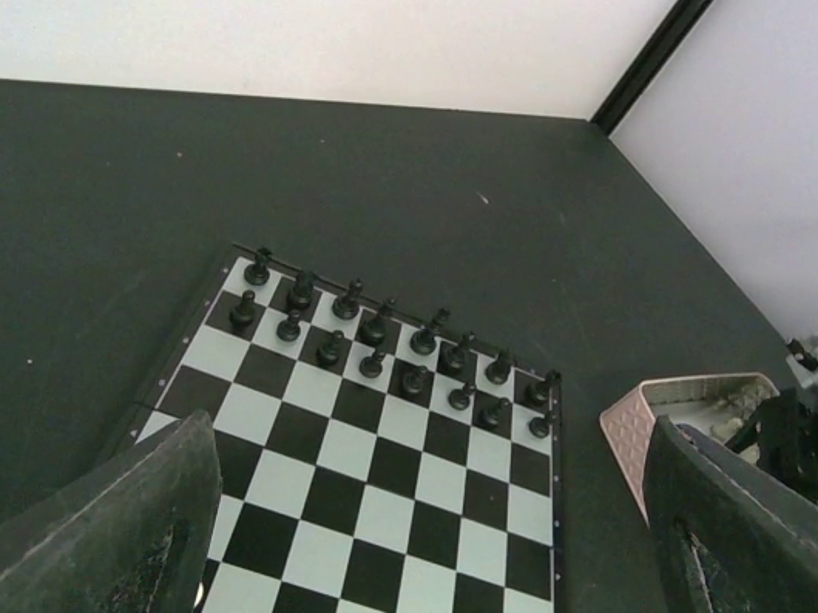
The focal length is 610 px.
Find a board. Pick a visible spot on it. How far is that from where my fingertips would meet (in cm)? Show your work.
Where the fingertips would meet: pixel (433, 455), depth ≈ 9.6 cm
Board: pixel (371, 497), depth ≈ 34.9 cm
Ahead = object depth − fingertip depth = 34.9 − 9.6 = 25.3 cm
Right of the fingertips ≈ -3.5 cm
Down from the fingertips ≈ 11.3 cm
Total distance = √(ahead² + right² + down²) = √(25.3² + (-3.5)² + 11.3²) = 27.9 cm
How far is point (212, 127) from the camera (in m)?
0.533
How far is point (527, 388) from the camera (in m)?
0.457
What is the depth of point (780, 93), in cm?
73.1
